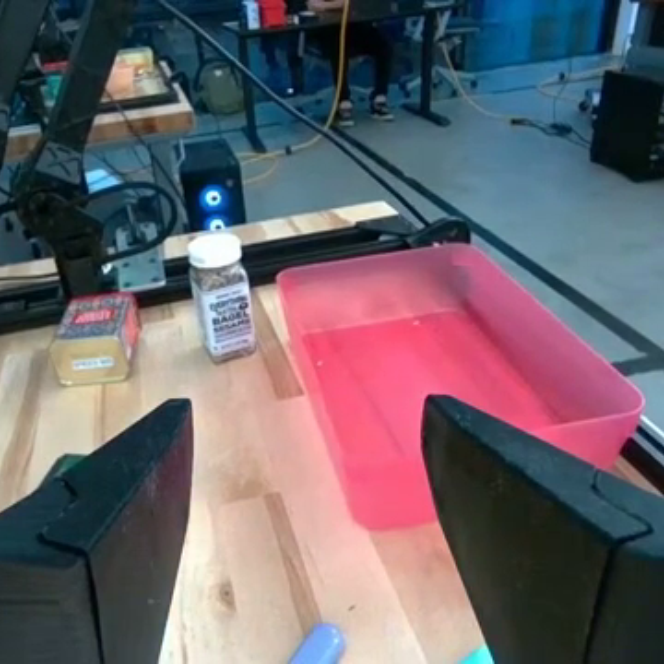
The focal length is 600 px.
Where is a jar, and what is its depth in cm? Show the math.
Location: (222, 296)
Opposite edges: (209, 233), (235, 356)
Span in pixels = sqrt((235 - 209)**2 + (356 - 233)**2) = 126 px
Physical span ~ 11.6 cm
Distance = focal length * physical span / span in pixels = 600 * 11.6 / 126 = 55.2 cm
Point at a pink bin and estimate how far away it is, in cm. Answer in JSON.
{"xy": [415, 323], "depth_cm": 60.2}
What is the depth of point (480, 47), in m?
4.357
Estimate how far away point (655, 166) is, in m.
2.846
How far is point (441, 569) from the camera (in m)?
0.359
